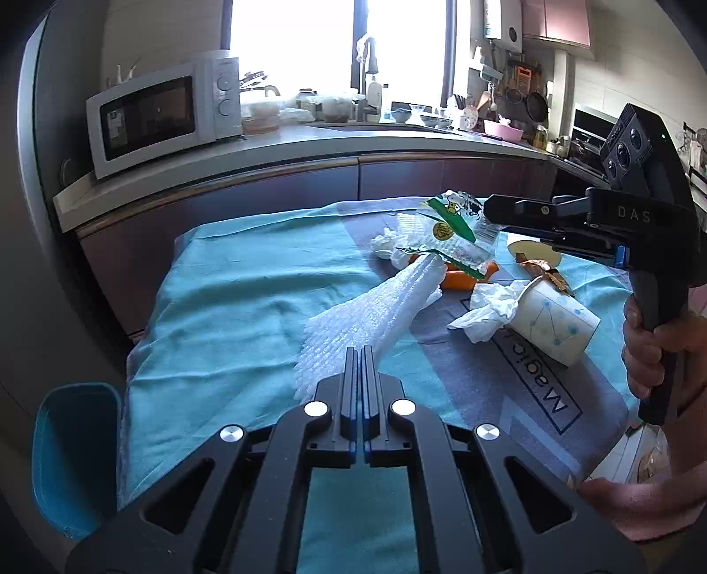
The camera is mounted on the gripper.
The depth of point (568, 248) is 6.6 inches.
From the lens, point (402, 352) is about 8.1 inches away.
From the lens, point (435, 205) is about 6.2 inches away.
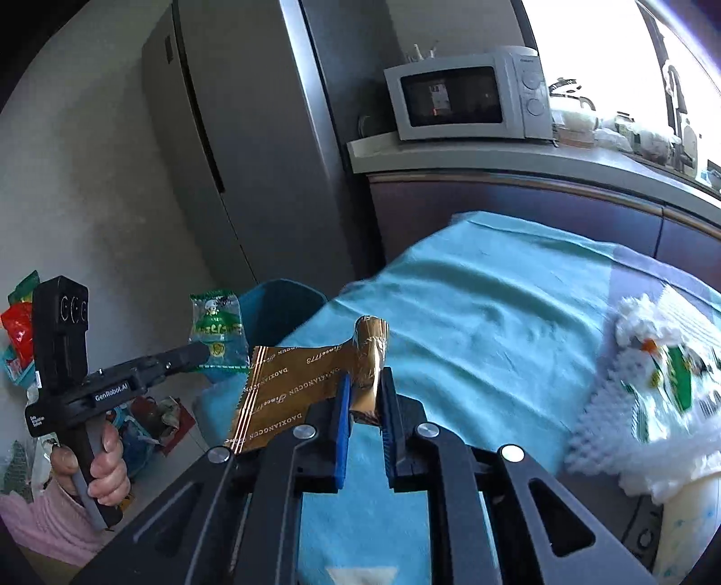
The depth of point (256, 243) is 36.0 inches.
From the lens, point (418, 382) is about 7.2 inches away.
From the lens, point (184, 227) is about 44.0 inches away.
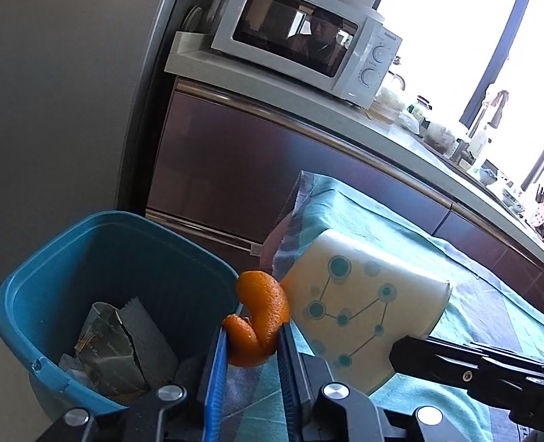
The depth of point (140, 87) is 19.0 inches.
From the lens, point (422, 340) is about 5.3 inches away.
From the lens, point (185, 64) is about 21.1 inches away.
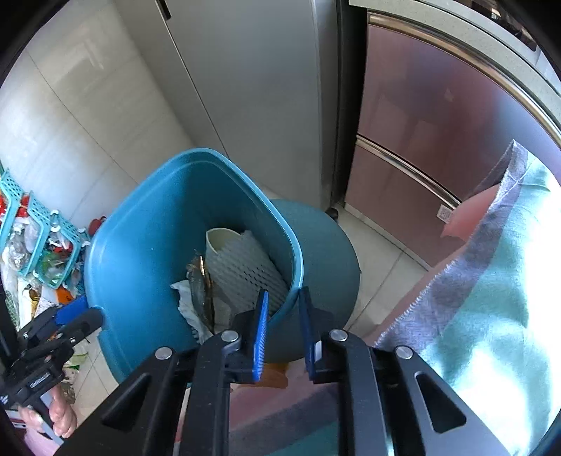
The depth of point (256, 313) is 3.8 inches.
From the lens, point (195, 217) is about 9.8 inches away.
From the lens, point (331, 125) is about 17.5 inches away.
